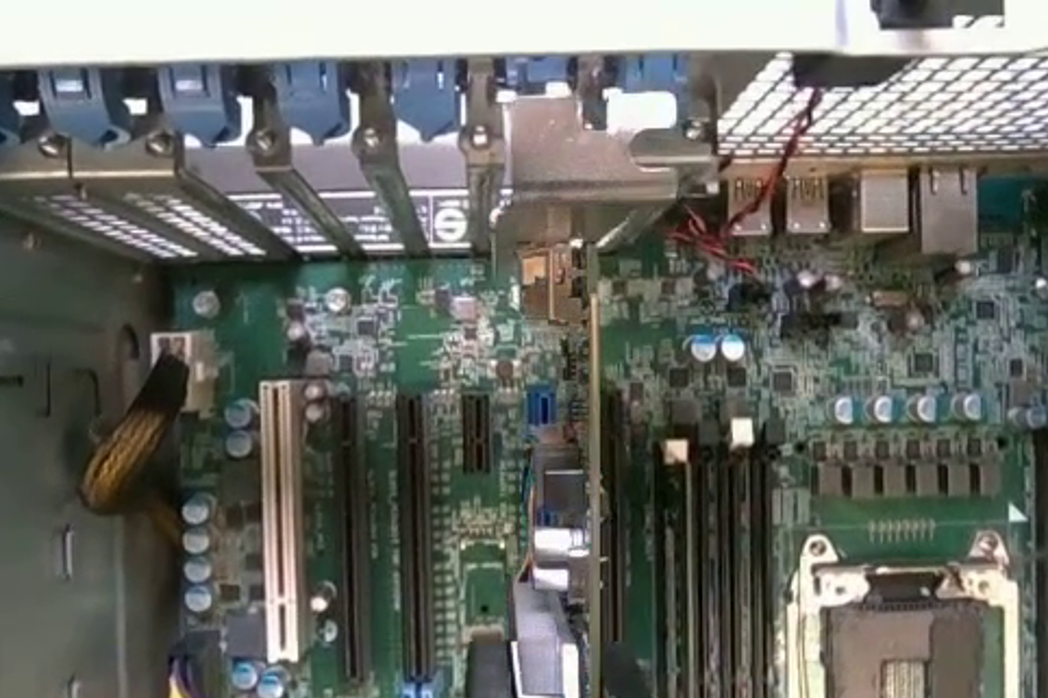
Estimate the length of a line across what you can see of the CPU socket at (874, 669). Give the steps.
Real span ≈ 7.8 cm
Edges: (783, 671), (1020, 666)
Span in the image = √((1020 - 783)² + (671 - 666)²) = 237 px
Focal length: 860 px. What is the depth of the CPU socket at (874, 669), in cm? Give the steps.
Distance = focal length · real span / span in the image = 860 · 7.8 / 237 = 28.3 cm
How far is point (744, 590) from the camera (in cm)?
27.3
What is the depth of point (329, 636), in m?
0.27
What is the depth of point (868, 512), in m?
0.27
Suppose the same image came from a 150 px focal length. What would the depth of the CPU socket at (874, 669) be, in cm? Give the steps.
Distance = focal length · real span / span in the image = 150 · 7.8 / 237 = 4.9 cm
